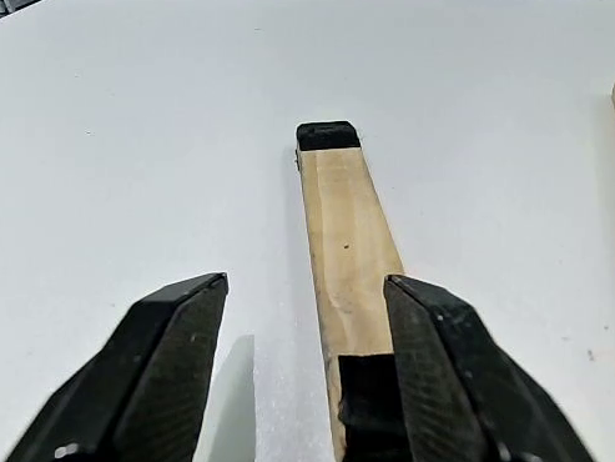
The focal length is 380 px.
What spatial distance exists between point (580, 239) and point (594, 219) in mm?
15

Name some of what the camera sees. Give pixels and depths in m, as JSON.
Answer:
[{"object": "short black-tipped crossbar", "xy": [346, 235], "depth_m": 0.126}]

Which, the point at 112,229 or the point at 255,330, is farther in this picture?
the point at 112,229

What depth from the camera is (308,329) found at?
11.5 centimetres

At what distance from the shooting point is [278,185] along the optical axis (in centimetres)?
16.3

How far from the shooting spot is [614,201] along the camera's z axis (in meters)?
0.152

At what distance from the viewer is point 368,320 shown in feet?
0.344

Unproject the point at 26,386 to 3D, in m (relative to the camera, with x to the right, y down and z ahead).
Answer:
(-0.079, 0.044, 0.104)

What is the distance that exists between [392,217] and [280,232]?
1.75 inches

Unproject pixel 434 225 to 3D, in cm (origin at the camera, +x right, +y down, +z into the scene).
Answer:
(4.8, -0.2, 14.3)

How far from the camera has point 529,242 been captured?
13.7 centimetres

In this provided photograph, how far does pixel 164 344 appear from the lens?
0.065 m

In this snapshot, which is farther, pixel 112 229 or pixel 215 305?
pixel 112 229

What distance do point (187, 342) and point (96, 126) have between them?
17.3 centimetres

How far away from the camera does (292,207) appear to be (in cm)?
15.3

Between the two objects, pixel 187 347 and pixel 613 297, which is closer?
pixel 187 347

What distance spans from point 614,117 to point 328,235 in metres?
0.182

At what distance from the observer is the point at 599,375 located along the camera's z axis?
0.100 meters
